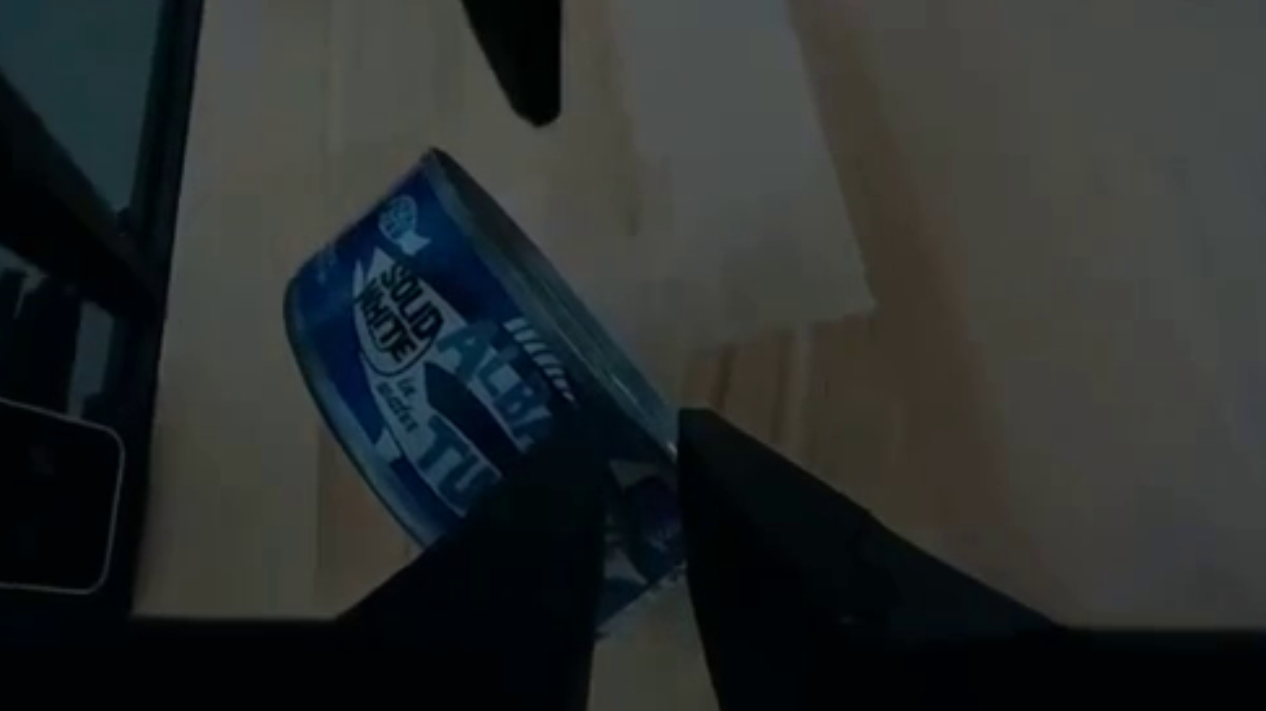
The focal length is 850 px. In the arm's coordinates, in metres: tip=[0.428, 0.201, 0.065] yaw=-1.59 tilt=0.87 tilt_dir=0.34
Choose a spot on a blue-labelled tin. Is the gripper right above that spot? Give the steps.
Blue-labelled tin: pixel (444, 336)
Going straight down, the gripper lands at: (641, 435)
Error right in the image ≈ -0.023 m
Error up in the image ≈ 0.013 m
Image right, in the arm's axes = (cos(yaw), sin(yaw)) = (cos(-1.59), sin(-1.59)) = (-0.019, -1.000)
Image up, in the arm's axes = (-sin(yaw), cos(yaw)) = (1.000, -0.019)
Move = error right × image right + error up × image up = -0.023 × (-0.019, -1.000) + 0.013 × (1.000, -0.019) = (0.013, 0.023) m
Goal = tip + move = (0.428, 0.201) + (0.013, 0.023) = (0.441, 0.224) m
Length of the move = √(0.013² + 0.023²) = 0.026 m
Lined up (within 0.02 m)? 0.026 ≥ 0.02, so no
